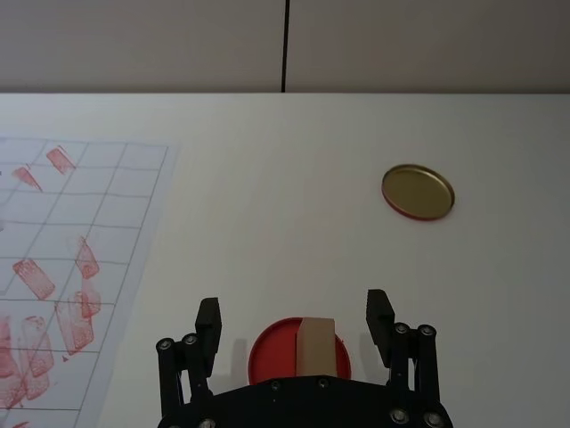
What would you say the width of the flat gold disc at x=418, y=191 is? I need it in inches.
2.7 inches

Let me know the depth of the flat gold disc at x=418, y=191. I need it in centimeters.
33.1 centimeters

